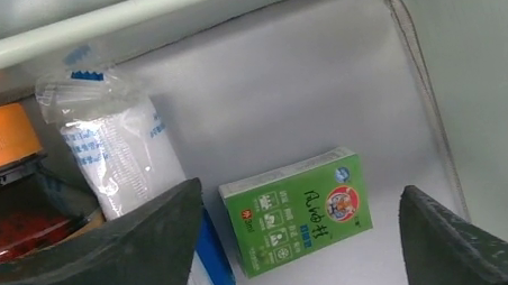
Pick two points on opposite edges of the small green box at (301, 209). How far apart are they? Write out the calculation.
Actual size: about 5.5 cm
Edges: (235, 231), (364, 189)
Size in pixels = sqrt((364 - 235)^2 + (231 - 189)^2) = 136 px
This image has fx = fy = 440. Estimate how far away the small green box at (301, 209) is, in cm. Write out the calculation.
Depth = focal length * actual size / size in pixels = 440 * 5.5 / 136 = 17.8 cm
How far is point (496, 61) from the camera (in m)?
0.16
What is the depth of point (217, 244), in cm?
16.8
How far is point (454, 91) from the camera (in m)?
0.19
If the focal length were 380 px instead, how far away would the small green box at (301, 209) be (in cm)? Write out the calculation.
Depth = focal length * actual size / size in pixels = 380 * 5.5 / 136 = 15.4 cm
